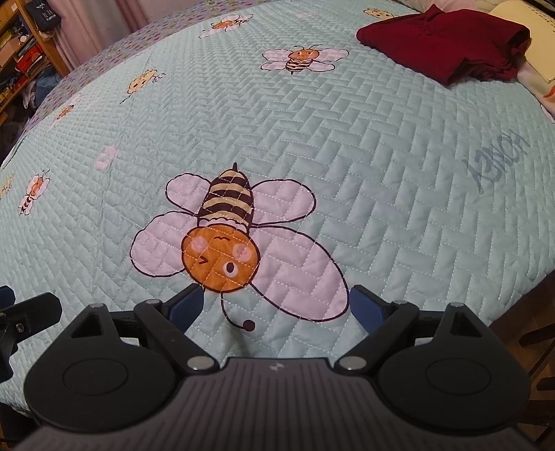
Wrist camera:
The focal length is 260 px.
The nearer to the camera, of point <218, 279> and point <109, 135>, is point <218, 279>.
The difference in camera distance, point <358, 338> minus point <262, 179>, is -7cm.
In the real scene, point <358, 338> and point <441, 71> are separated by 33cm, point to point.
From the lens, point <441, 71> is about 24cm away.
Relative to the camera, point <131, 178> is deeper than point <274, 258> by 8cm.
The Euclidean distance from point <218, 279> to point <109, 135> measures 35cm.
